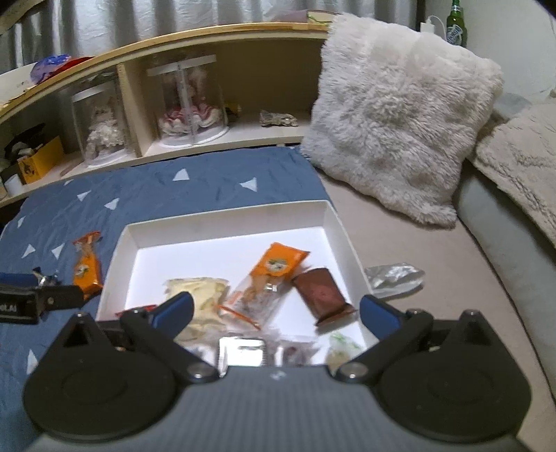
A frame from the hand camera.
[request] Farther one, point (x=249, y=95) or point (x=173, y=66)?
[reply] point (x=249, y=95)
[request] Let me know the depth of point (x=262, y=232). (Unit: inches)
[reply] 15.9
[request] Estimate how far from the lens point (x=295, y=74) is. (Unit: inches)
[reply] 28.1
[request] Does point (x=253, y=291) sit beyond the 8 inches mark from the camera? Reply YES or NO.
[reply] YES.
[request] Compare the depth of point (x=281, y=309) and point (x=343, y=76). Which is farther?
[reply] point (x=343, y=76)
